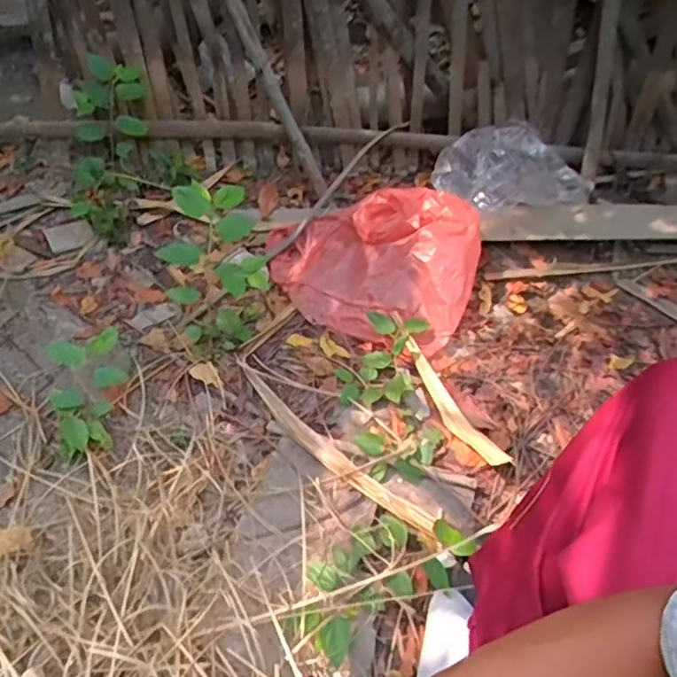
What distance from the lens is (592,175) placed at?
4.299 ft

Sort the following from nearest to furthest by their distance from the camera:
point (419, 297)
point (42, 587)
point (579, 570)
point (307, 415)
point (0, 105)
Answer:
1. point (579, 570)
2. point (42, 587)
3. point (307, 415)
4. point (419, 297)
5. point (0, 105)

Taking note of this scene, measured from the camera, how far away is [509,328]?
1135 mm

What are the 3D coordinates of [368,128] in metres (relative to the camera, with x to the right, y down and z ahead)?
(0.066, -0.469, 1.394)

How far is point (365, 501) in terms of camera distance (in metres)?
0.854

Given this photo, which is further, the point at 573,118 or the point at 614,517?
the point at 573,118

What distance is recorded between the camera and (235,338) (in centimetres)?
107.9

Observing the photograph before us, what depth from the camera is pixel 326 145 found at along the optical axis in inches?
55.62

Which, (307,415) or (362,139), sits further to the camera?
(362,139)

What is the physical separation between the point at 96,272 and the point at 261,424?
488 mm

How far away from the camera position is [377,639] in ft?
2.460

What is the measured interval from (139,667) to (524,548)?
0.420 meters

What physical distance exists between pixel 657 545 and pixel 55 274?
1071mm

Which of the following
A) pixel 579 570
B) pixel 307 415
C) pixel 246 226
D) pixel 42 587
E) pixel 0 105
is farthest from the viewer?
pixel 0 105

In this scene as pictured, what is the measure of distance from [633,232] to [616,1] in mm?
435

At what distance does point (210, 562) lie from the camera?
75.3 cm

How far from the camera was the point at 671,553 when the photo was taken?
0.498 m

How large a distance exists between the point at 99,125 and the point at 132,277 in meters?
0.339

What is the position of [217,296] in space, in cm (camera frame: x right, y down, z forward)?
(-22.0, -7.6, 113.2)

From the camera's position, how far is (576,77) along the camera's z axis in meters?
1.285

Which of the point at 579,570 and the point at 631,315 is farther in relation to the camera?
the point at 631,315

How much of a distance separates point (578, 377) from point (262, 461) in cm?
55.7

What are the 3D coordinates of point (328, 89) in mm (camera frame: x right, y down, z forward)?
(-21, -524, 1313)
